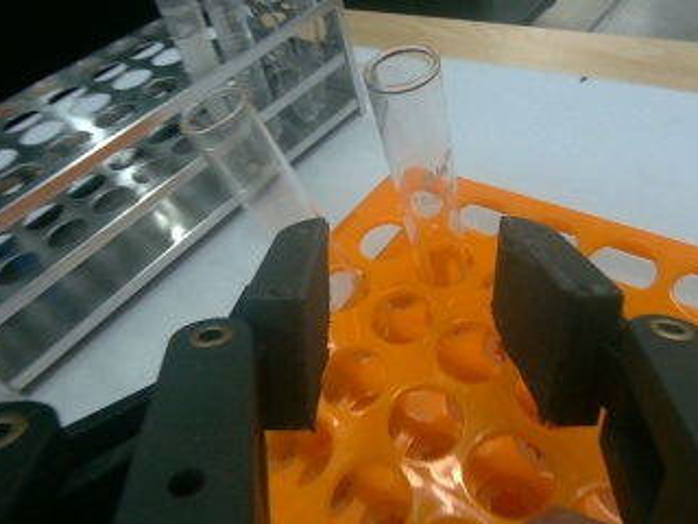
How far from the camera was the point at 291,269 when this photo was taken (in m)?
0.082

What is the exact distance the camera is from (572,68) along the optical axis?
324 mm

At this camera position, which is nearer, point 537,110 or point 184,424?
point 184,424

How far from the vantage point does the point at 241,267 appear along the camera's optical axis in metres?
0.237

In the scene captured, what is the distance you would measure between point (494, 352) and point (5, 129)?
235 mm

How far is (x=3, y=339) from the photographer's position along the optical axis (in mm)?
199

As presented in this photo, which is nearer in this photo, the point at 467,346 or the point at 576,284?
the point at 576,284

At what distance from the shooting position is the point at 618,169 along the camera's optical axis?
22.0 centimetres

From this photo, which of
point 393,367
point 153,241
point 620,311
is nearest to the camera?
point 620,311

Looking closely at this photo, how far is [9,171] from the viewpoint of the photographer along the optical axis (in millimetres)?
197

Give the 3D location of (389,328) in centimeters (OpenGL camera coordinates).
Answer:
(1.2, -1.9, -13.5)

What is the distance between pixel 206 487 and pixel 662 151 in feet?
0.831

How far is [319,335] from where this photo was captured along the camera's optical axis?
0.281 ft

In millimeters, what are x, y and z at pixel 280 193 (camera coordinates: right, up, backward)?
(-16, 16, -111)

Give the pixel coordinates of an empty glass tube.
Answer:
(419, 153)

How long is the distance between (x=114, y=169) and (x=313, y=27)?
0.130 metres

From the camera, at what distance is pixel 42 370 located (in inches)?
8.25

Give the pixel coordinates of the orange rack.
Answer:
(681, 289)

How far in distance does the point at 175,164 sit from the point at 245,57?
6.1cm
